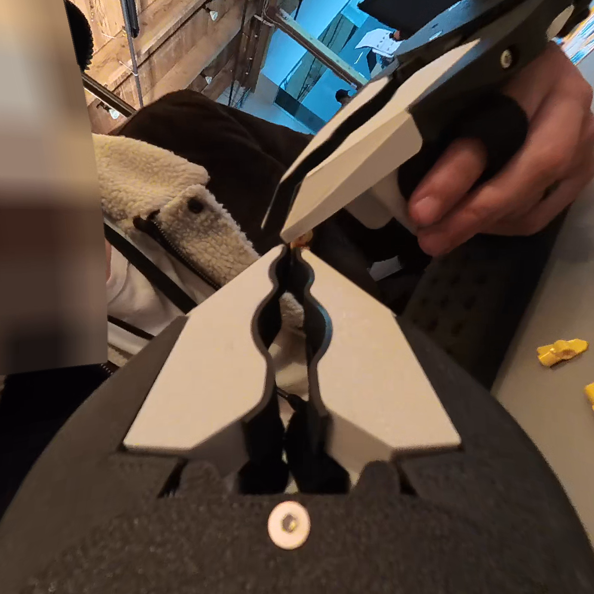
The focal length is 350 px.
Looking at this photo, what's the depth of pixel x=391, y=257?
0.447 m
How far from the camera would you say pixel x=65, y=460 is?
0.062 m
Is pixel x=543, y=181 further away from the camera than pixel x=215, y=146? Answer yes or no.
no
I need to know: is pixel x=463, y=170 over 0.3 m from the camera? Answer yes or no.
no
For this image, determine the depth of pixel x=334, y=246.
0.387 m
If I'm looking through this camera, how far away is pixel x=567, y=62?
0.148 m
